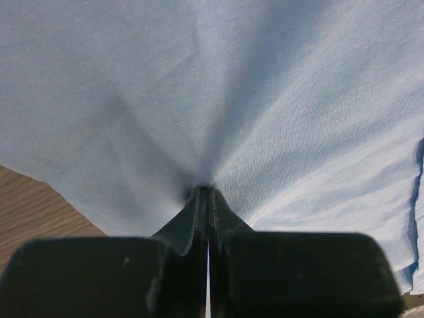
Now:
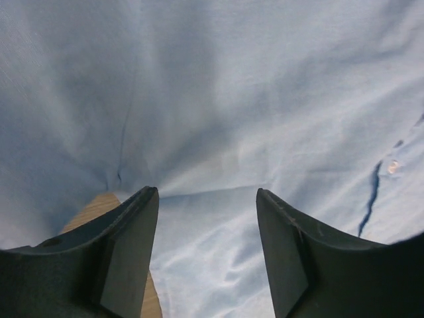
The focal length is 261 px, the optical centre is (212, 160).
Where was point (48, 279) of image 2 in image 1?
on the gripper
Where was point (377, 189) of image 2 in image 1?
out of view
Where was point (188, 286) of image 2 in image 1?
hidden
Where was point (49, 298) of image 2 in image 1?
on the gripper
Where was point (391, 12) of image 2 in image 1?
out of view
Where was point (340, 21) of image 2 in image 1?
out of view
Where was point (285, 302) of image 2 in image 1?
on the gripper
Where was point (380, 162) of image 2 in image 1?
out of view
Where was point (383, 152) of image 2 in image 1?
out of view
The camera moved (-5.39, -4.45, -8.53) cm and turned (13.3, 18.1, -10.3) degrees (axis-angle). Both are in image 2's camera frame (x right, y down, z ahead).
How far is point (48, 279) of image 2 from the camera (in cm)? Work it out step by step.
In image 1: it moves with the camera, so can't triangulate
Depth ≈ 5.2 cm
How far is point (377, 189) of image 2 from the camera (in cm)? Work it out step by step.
In image 1: out of view, so can't triangulate
Depth ≈ 23.4 cm
